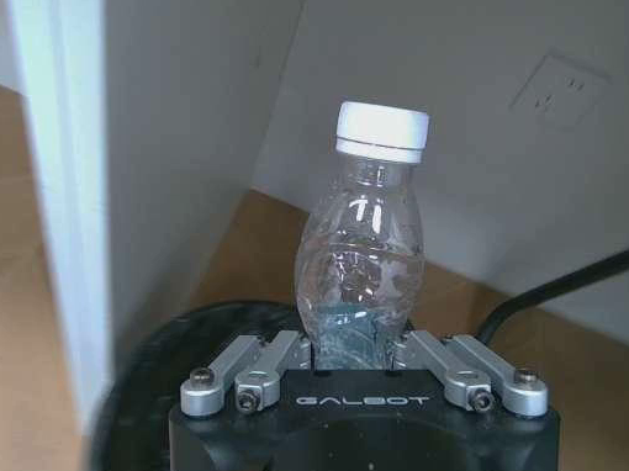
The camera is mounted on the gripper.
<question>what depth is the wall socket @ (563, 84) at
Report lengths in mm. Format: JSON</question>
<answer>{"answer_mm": 604}</answer>
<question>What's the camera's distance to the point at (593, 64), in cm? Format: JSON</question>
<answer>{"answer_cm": 58.2}</answer>
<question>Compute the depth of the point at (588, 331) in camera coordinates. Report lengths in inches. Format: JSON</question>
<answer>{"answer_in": 35.6}</answer>
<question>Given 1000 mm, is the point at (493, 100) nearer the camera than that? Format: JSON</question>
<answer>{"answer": true}</answer>
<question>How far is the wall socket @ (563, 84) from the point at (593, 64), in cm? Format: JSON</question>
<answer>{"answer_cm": 4.0}</answer>
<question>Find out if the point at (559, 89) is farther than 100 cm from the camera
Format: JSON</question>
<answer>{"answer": false}</answer>
